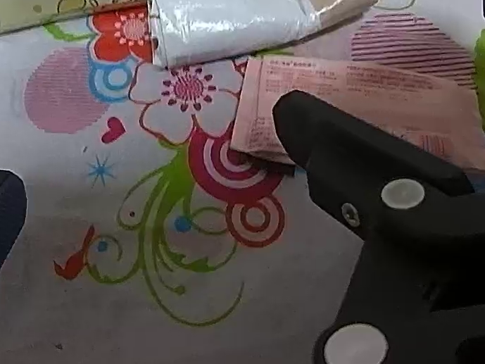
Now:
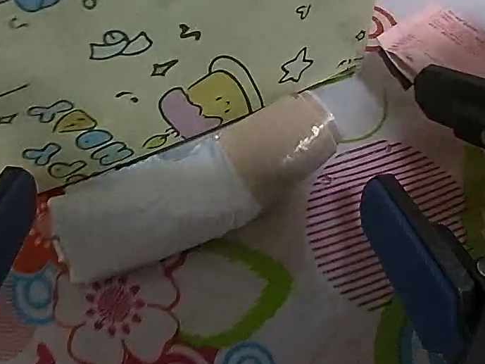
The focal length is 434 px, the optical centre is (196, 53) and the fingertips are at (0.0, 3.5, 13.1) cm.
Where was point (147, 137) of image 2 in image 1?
out of view
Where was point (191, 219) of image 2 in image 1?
[265, 23]
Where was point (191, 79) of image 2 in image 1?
out of view
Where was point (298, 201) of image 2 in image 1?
[345, 37]
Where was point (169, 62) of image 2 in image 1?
out of view
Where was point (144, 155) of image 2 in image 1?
out of view
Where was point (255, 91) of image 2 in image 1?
out of view
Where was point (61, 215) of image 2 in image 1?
[161, 2]
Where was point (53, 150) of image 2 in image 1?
out of view
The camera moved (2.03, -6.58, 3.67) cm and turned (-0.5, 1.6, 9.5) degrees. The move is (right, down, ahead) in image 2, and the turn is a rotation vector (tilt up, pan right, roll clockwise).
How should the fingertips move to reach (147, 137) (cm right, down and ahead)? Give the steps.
Same point in image 1: out of view, so can't triangulate
Depth by eye ≈ 13.6 cm
Right of the camera = (x - centre x) × depth / focal length = (147 - 196) × 13.6 / 434 = -1.5 cm
Down from the camera = (y - centre y) × depth / focal length = (137 - 53) × 13.6 / 434 = 2.6 cm
Offset = (right, down, depth) - fingertips = (-1.5, 2.6, 13.6) - (0.0, 3.5, 13.1) = (-1.5, -0.9, 0.5) cm
Between the fingers? maybe
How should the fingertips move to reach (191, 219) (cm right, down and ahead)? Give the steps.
Same point in image 1: (265, 23)
Lens distortion: small
With the camera's turn undone = (265, 23) rotated by (0.5, -1.6, -9.5) degrees = (247, 9)
Shift in y = 9 - 219 = -210 px
Pixels from centre = 9 - 53 = -44 px
Depth = (focal length × move down - pixels from centre × move ahead) / shift = (434 × (-6.58) - (-44) × 3.67) / (-210) = (-2855.72 - (-161.48)) / (-210) = -2694.24 / (-210) = 12.8 cm
Right of the camera ≈ -0.1 cm
Down from the camera ≈ 5.2 cm
Offset = (right, down, depth) - fingertips = (-0.1, 5.2, 12.8) - (0.0, 3.5, 13.1) = (-0.1, 1.7, -0.3) cm
Between the fingers? maybe
